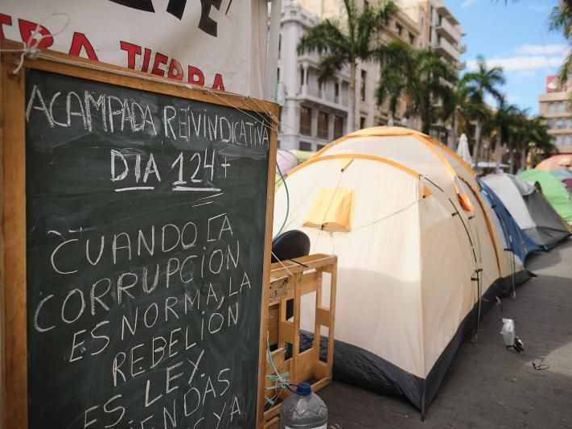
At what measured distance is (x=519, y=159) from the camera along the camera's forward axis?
174 ft

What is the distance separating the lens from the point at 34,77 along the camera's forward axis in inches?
51.5

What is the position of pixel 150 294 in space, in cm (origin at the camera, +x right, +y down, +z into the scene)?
(-57, 33, 171)

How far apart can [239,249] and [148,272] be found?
0.51 metres

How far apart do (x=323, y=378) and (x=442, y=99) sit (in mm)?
26117

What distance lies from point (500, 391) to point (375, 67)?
35.3m

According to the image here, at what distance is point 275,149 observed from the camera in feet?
7.26

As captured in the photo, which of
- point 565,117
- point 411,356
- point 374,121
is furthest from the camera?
point 565,117

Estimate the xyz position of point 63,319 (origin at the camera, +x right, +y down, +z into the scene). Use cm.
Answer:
(-80, 38, 146)

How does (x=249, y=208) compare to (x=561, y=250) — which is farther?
(x=561, y=250)

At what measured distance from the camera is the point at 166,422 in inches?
71.4

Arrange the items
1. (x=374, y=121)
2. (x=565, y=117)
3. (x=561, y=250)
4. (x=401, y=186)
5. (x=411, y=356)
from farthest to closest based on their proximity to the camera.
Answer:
(x=565, y=117) > (x=374, y=121) > (x=561, y=250) > (x=401, y=186) > (x=411, y=356)

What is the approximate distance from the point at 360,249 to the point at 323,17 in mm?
31913

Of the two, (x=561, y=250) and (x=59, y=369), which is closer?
(x=59, y=369)

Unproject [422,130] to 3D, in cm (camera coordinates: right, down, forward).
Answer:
(897, -549, 2675)

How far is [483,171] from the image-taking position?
41.9m

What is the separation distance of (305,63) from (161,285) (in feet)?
96.5

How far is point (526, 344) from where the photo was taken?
4.66 metres

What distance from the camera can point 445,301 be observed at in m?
3.86

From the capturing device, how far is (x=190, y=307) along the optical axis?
187 centimetres

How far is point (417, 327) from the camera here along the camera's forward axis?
3.42 m

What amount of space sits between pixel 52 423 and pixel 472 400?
10.6 ft

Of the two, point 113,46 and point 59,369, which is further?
point 113,46
